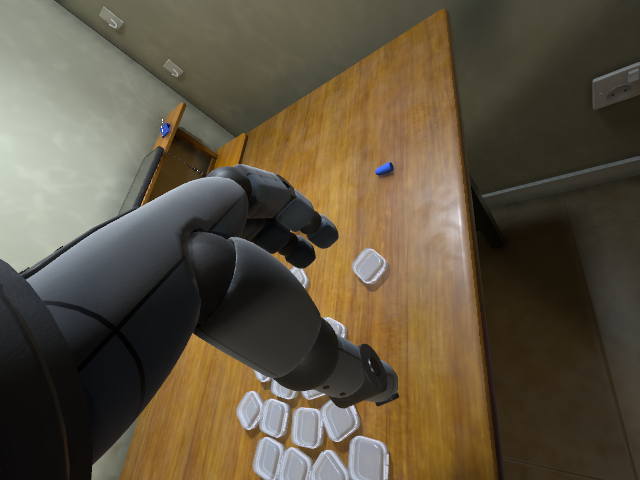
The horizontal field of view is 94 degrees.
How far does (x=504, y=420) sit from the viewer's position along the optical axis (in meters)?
0.806

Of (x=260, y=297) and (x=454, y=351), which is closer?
(x=260, y=297)

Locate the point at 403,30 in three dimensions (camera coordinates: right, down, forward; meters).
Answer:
(0.158, -0.396, 0.568)

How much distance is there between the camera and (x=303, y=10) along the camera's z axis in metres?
0.555

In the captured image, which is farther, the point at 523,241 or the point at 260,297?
the point at 523,241

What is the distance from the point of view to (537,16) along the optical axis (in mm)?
523

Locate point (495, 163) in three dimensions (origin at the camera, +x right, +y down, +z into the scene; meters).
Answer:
(0.504, -0.220, 0.863)

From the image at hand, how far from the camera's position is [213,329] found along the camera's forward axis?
71 millimetres

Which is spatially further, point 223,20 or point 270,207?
point 223,20

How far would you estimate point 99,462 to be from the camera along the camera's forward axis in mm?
512

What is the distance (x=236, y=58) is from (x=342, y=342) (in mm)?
729

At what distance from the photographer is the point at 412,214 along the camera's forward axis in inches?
13.74

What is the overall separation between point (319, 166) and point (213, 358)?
0.356m

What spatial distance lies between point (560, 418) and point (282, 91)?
104.9 cm

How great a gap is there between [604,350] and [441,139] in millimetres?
774

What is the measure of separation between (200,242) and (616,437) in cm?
101.9

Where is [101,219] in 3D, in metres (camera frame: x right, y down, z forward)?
(-0.422, -0.040, 0.580)

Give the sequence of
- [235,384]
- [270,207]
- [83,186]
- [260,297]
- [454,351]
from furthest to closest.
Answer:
1. [83,186]
2. [235,384]
3. [454,351]
4. [270,207]
5. [260,297]

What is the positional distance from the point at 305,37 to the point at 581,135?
0.705 meters

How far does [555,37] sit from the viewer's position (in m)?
0.550

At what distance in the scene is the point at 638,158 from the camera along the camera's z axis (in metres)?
0.777

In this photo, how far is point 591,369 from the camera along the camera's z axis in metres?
0.739

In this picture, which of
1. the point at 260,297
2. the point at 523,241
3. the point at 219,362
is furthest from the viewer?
the point at 523,241
